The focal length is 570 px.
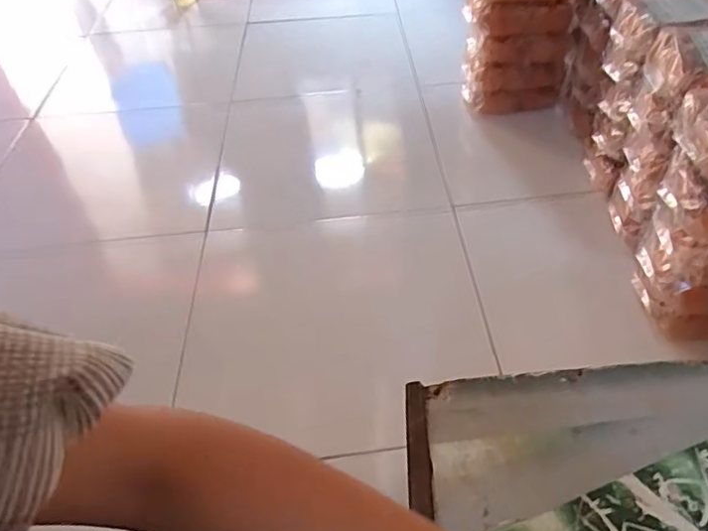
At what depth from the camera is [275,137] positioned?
1.19m

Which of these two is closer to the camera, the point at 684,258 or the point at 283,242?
the point at 684,258

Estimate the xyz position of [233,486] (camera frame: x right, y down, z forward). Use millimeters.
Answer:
(-58, 108, 297)

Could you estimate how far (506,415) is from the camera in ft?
1.59

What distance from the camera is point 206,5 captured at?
1.58 meters

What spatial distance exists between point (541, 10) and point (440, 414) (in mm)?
766

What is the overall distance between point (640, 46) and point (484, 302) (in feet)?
1.49

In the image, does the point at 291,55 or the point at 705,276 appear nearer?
the point at 705,276

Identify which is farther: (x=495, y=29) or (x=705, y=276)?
(x=495, y=29)

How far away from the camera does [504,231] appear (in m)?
0.93

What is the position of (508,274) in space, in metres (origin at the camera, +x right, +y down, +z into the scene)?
(0.257, 0.014, 0.919)

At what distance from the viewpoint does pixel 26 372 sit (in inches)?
8.66

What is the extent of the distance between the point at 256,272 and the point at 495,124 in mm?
553

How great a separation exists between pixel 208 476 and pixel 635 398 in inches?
14.10

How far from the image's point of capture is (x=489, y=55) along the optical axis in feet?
3.28

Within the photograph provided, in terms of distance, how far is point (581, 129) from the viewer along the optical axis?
102.3 centimetres

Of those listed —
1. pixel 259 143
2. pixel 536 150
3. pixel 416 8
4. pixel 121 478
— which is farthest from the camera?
pixel 416 8

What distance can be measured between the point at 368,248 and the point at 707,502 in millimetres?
625

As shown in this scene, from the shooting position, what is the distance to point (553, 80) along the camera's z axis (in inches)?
41.38

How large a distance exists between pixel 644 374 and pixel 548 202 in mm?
486

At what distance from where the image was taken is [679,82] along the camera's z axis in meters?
0.63

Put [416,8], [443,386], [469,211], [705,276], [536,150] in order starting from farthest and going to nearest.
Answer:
[416,8] > [536,150] > [469,211] > [705,276] > [443,386]

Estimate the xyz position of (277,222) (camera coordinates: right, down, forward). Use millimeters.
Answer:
(-125, -74, 968)
